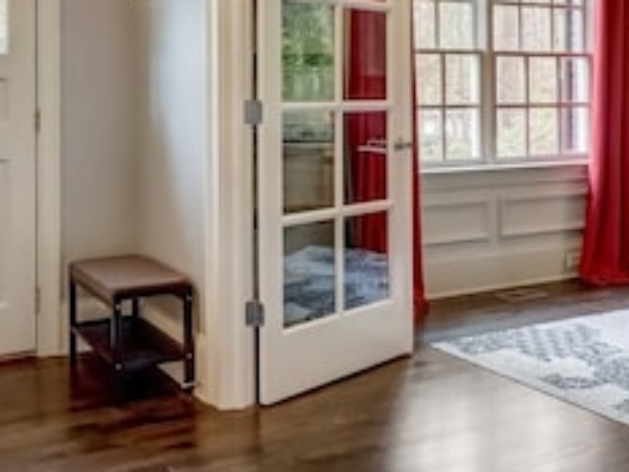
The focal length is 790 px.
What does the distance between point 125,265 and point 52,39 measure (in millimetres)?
1021

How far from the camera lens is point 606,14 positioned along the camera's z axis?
4858 mm

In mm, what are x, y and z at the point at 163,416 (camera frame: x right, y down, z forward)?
(-548, 624, 2875)

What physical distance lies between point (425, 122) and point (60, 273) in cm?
221

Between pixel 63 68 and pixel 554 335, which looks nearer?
pixel 63 68

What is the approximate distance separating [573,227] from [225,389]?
2914 mm

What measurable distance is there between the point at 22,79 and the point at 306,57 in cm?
122

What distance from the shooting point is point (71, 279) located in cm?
331

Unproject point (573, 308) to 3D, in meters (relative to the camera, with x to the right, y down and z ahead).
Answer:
(1.29, 0.34, 4.45)

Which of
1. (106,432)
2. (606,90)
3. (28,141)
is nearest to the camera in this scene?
(106,432)

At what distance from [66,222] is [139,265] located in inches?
16.4

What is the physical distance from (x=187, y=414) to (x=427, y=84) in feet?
7.96

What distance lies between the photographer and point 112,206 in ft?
11.5

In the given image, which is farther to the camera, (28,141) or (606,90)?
(606,90)

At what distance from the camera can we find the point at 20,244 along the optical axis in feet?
10.8

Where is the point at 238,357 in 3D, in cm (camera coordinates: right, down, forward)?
(-29, 42, 295)

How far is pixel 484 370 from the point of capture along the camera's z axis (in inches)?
137

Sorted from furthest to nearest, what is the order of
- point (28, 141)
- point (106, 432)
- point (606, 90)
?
point (606, 90)
point (28, 141)
point (106, 432)

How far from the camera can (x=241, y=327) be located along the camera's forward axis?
9.65 feet

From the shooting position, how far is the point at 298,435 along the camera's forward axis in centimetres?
278

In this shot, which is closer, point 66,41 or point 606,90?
point 66,41

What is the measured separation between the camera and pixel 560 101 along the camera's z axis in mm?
5065

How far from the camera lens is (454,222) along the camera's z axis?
4.62 metres
